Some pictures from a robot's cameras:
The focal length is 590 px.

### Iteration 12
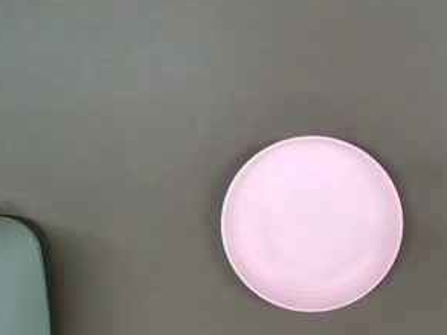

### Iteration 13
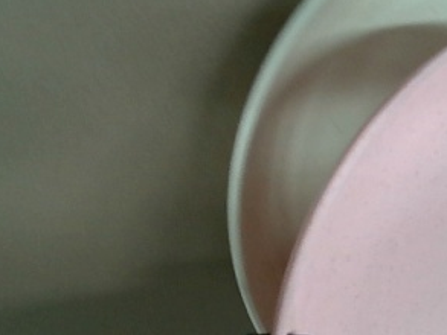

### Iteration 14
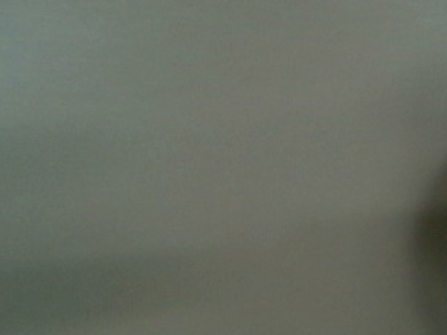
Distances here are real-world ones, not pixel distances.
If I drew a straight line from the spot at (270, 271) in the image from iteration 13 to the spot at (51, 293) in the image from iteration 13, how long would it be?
I get 7 cm.
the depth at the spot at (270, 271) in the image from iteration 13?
About 21 cm from the camera.
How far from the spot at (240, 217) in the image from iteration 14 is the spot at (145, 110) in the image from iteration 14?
approx 8 cm
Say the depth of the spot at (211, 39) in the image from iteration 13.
Looks like 19 cm.
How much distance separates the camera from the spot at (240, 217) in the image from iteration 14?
About 35 cm.
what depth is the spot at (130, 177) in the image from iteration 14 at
I'd estimate 35 cm.
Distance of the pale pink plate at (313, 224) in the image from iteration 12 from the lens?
Approximately 66 cm.
